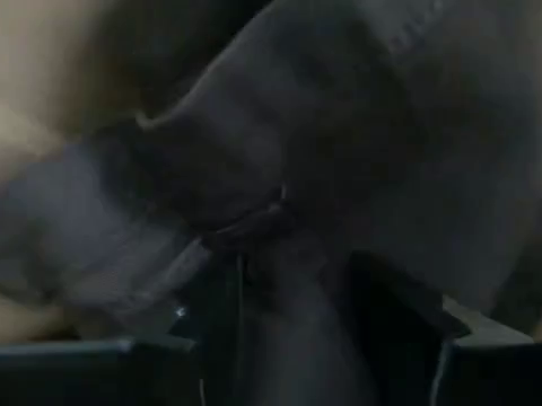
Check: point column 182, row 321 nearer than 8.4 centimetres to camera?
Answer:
yes
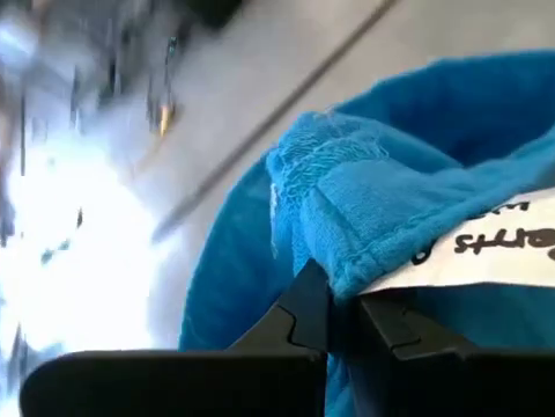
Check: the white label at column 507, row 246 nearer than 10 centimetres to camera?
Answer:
yes
